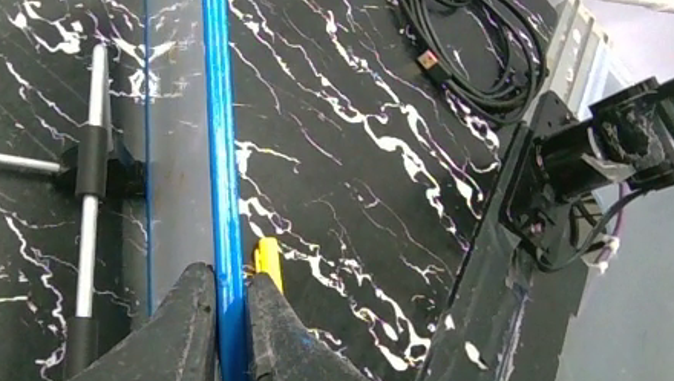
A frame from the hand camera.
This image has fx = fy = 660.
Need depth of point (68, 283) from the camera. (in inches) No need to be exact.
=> Approx. 13 in
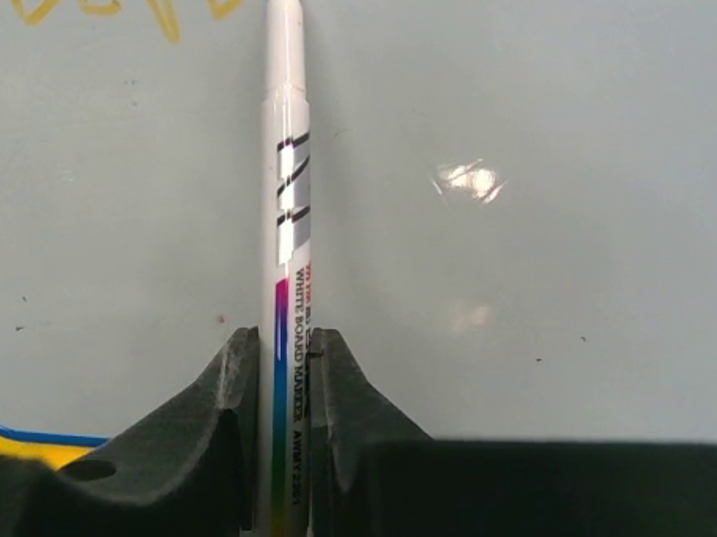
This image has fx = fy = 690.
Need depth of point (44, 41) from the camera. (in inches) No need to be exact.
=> Approx. 6 in
